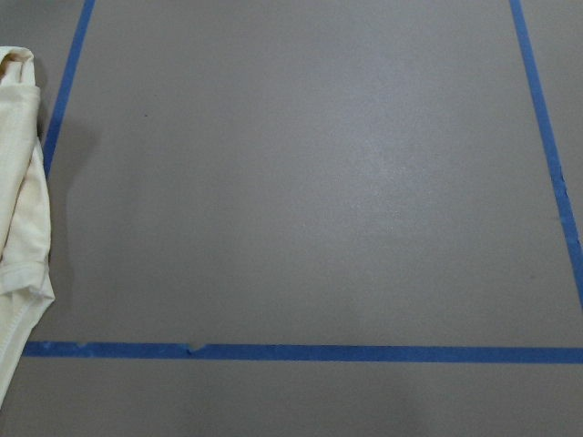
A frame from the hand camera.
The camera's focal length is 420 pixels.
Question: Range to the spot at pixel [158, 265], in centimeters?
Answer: 29.9 centimeters.

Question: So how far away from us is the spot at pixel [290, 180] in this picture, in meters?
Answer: 0.322 meters.

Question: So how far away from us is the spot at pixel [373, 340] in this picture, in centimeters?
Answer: 27.7 centimeters.

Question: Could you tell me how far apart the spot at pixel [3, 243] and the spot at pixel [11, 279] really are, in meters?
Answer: 0.031 meters.

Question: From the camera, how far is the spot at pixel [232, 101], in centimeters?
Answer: 35.1 centimeters.

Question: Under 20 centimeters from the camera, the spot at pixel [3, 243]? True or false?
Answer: False.

